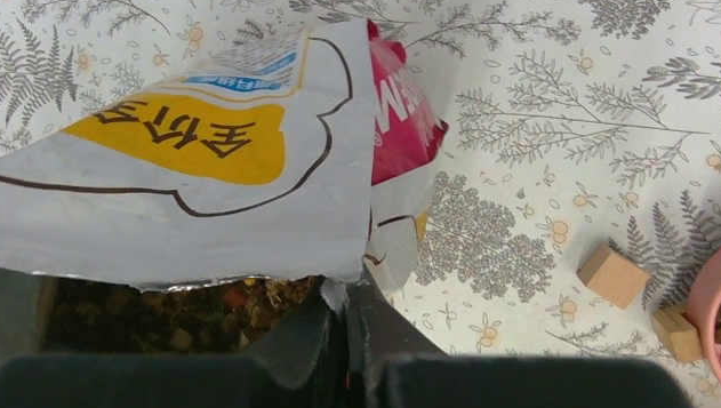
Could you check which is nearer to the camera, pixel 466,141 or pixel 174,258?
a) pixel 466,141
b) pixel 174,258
b
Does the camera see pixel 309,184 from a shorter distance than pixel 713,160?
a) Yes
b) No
a
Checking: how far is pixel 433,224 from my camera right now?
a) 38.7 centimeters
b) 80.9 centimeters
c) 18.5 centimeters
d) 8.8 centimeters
a
